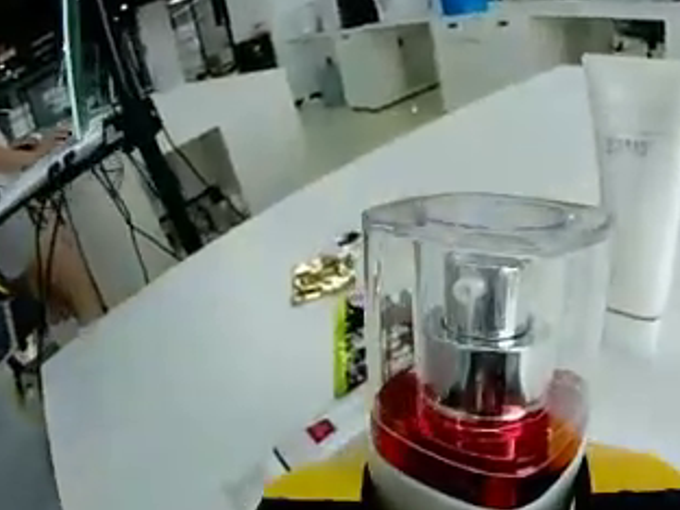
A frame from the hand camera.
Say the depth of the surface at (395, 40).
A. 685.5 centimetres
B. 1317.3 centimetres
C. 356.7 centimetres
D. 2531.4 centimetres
C
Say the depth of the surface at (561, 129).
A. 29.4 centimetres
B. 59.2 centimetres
B
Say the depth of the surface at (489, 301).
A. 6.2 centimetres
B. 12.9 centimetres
A
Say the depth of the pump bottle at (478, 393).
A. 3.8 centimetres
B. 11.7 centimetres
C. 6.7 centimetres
C
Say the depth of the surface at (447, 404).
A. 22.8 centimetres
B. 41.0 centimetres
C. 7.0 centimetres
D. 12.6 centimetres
C
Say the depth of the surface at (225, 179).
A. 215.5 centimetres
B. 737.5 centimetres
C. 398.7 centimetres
A
